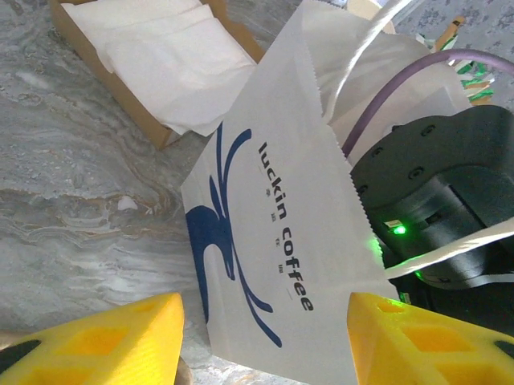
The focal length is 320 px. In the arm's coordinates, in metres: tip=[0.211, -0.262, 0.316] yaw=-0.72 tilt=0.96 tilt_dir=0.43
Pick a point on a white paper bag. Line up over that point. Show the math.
White paper bag: at (293, 288)
Going straight down, the gripper lands at: (125, 322)
Gap right in the image ≈ 0.062 m
Gap up in the image ≈ 0.017 m
Image right, in the arm's axes = (cos(yaw), sin(yaw)) = (cos(-0.72), sin(-0.72)) = (0.752, -0.659)
Image up, in the arm's axes = (-sin(yaw), cos(yaw)) = (0.659, 0.752)
Move = gap right × image right + gap up × image up = 0.062 × (0.752, -0.659) + 0.017 × (0.659, 0.752) = (0.058, -0.028) m
New position = tip + move = (0.211, -0.262) + (0.058, -0.028) = (0.269, -0.290) m
Distance to move = √(0.058² + (-0.028)²) = 0.064 m
Lined up before the move (within 0.02 m)? 0.064 ≥ 0.02, so no
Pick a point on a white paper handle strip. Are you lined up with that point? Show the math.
White paper handle strip: at (474, 238)
Going straight down, the gripper lands at: (125, 322)
Gap right in the image ≈ 0.073 m
Gap up in the image ≈ 0.025 m
Image right, in the arm's axes = (cos(yaw), sin(yaw)) = (cos(-0.72), sin(-0.72)) = (0.752, -0.659)
Image up, in the arm's axes = (-sin(yaw), cos(yaw)) = (0.659, 0.752)
Move = gap right × image right + gap up × image up = 0.073 × (0.752, -0.659) + 0.025 × (0.659, 0.752) = (0.071, -0.029) m
New position = tip + move = (0.211, -0.262) + (0.071, -0.029) = (0.282, -0.291) m
Distance to move = √(0.071² + (-0.029)²) = 0.077 m
Lined up (within 0.02 m)? 0.077 ≥ 0.02, so no
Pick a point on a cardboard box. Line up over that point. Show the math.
Cardboard box: at (161, 135)
Going straight down, the gripper lands at: (125, 322)
Gap right in the image ≈ 0.003 m
Gap up in the image ≈ 0.207 m
Image right, in the arm's axes = (cos(yaw), sin(yaw)) = (cos(-0.72), sin(-0.72)) = (0.752, -0.659)
Image up, in the arm's axes = (-sin(yaw), cos(yaw)) = (0.659, 0.752)
Move = gap right × image right + gap up × image up = 0.003 × (0.752, -0.659) + 0.207 × (0.659, 0.752) = (0.139, 0.154) m
New position = tip + move = (0.211, -0.262) + (0.139, 0.154) = (0.350, -0.108) m
Distance to move = √(0.139² + 0.154²) = 0.207 m
Lined up before the move (within 0.02 m)? 0.207 ≥ 0.02, so no
